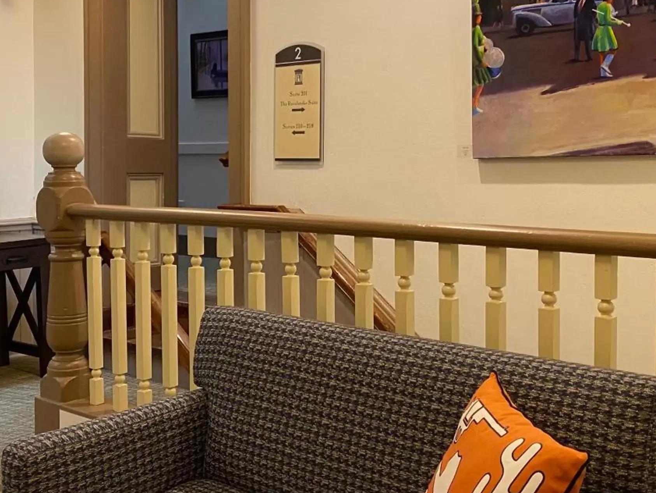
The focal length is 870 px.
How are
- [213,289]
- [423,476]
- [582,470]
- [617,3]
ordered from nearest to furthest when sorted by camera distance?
[582,470], [423,476], [617,3], [213,289]

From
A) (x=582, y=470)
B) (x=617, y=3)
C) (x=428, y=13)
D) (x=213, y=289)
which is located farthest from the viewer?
(x=213, y=289)

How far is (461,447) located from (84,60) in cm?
385

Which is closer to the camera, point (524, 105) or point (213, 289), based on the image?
point (524, 105)

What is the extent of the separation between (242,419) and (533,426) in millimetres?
831

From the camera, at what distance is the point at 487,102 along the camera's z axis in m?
3.17

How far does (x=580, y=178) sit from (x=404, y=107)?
0.81 m

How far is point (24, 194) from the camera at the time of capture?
5.25 m

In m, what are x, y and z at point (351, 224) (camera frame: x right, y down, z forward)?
(0.06, -0.06, 2.21)

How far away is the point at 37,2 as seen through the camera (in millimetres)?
5129

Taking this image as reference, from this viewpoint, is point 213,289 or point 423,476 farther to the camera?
point 213,289

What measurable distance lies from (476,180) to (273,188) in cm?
107

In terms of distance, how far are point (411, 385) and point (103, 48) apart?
347 centimetres

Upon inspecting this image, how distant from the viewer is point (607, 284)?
1832 mm

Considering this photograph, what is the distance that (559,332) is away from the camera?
86.2 inches

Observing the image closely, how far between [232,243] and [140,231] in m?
0.36

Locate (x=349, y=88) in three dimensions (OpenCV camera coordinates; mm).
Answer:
(91, -670, 3654)

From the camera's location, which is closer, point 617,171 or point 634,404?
point 634,404

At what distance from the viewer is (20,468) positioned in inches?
74.8

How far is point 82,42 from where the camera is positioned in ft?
15.8

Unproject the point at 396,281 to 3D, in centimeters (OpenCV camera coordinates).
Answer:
(21, 10, 262)

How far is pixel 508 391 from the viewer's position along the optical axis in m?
1.72

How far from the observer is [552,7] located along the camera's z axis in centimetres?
297
